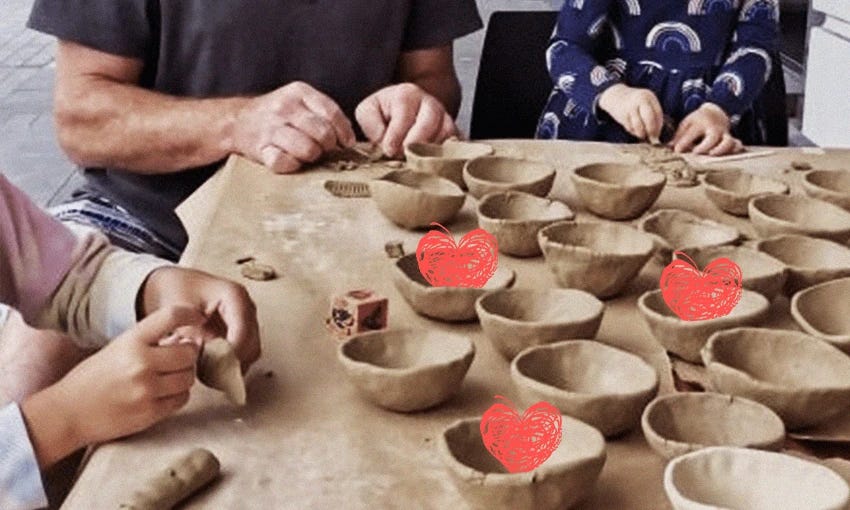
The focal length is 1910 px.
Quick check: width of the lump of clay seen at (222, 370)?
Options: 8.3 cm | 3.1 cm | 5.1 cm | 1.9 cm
3.1 cm
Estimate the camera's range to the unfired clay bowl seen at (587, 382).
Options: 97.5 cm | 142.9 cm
142.9 cm
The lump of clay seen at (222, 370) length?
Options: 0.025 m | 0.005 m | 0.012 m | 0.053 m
0.053 m
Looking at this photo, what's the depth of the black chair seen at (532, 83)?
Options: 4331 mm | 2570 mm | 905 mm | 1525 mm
2570 mm
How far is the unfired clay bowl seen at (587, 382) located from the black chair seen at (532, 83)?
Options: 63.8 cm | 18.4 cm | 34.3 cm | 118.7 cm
118.7 cm
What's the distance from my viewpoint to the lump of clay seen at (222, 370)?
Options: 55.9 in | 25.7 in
55.9 in
